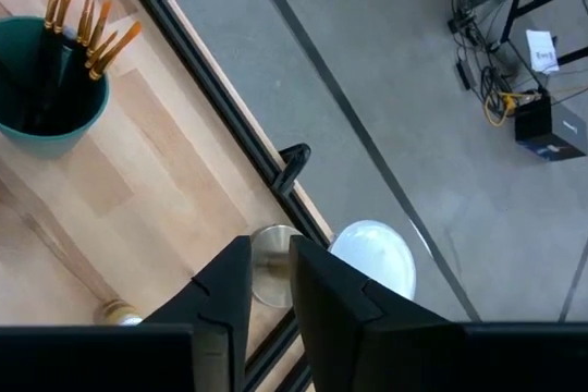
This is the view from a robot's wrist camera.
the cup @ (10, 34) lateral displacement from the jaws (cm; positive means left): 17
up-down alignment to the cup @ (10, 34), tool frame (cm; use signs: + is down): -7
the cup @ (10, 34) forward offset from the gripper tips along the tool axis (cm): 16
